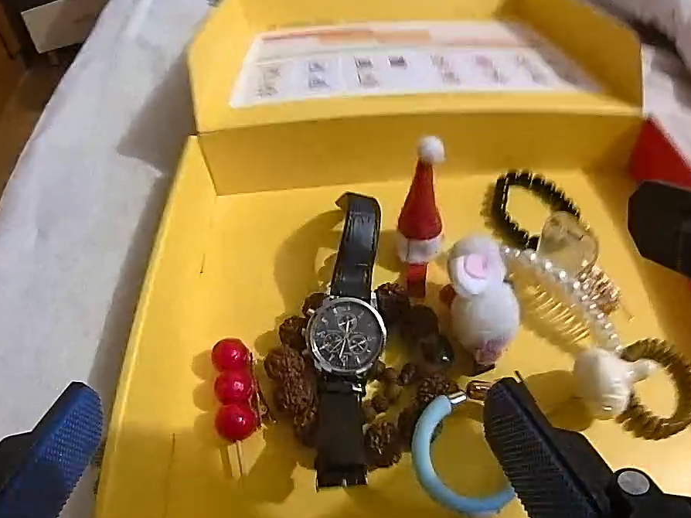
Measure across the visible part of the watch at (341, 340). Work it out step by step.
Physical size ≈ 3.8 cm
Edge pixels: (307, 340), (386, 340)
Size in the image = 386 - 307 = 79 px
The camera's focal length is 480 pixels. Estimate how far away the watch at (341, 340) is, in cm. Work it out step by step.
Distance from the camera = focal length × physical size / size in the image = 480 × 3.8 / 79 = 23.1 cm
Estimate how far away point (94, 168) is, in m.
0.362
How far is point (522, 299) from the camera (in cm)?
24.0
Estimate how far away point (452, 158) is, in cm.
30.5
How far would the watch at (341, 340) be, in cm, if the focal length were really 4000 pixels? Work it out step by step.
Distance from the camera = focal length × physical size / size in the image = 4000 × 3.8 / 79 = 192.4 cm
